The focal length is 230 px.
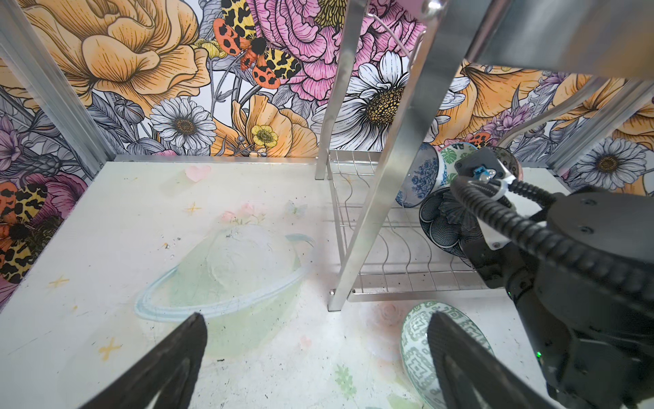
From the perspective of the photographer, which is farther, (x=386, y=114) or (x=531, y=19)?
(x=386, y=114)

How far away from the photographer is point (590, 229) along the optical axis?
0.417ft

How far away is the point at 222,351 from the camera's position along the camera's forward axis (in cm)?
30.4

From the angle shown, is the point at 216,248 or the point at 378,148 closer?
the point at 216,248

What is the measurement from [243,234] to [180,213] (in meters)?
0.127

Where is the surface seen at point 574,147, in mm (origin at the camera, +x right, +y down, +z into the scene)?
(712, -129, 638)

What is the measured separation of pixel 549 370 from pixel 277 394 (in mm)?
269

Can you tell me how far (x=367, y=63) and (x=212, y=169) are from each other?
0.382 m

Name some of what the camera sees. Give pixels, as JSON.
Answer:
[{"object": "wavy wires", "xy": [389, 244]}]

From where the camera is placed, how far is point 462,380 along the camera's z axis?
8.2 cm

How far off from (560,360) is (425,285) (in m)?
0.242

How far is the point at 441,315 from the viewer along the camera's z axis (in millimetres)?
91

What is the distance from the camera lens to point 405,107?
12.8 centimetres

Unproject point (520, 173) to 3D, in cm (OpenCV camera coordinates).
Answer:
(35.9, -3.8, 40.7)

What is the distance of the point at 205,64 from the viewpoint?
420 millimetres

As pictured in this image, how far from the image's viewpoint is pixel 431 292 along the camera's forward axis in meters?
0.381

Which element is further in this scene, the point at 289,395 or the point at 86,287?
the point at 86,287

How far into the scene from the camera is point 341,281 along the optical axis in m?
0.278
